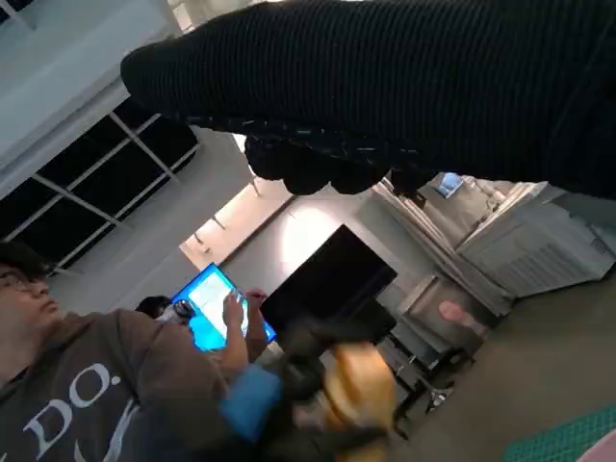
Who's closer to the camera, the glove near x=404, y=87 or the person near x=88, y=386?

glove

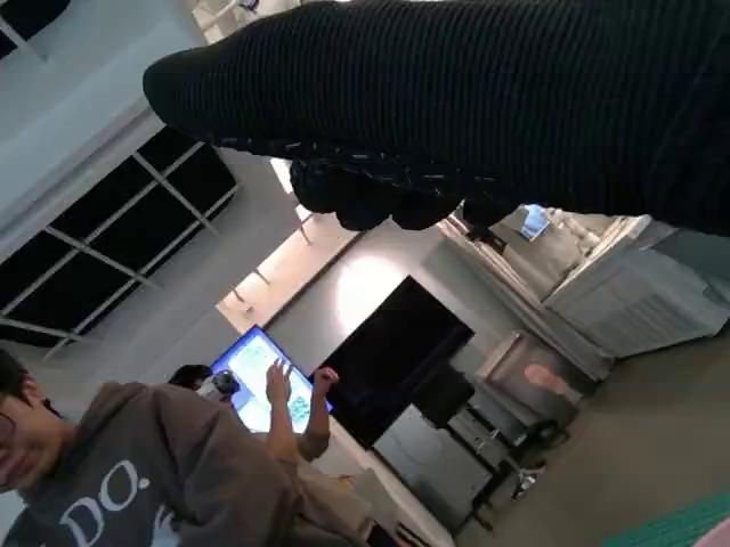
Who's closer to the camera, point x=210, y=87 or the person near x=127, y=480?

point x=210, y=87

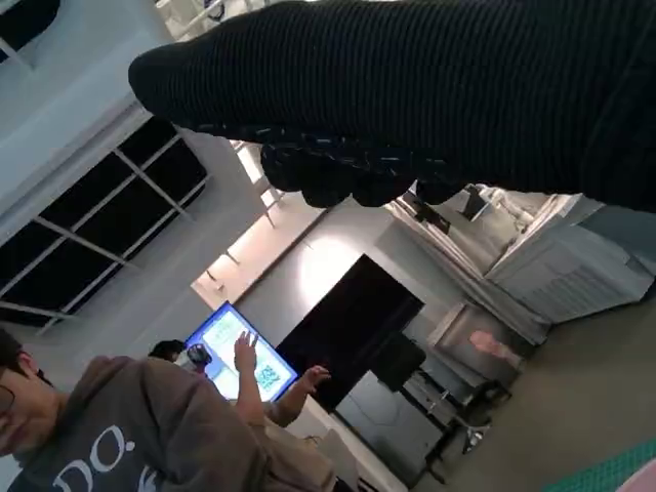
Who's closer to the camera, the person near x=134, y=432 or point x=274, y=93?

point x=274, y=93

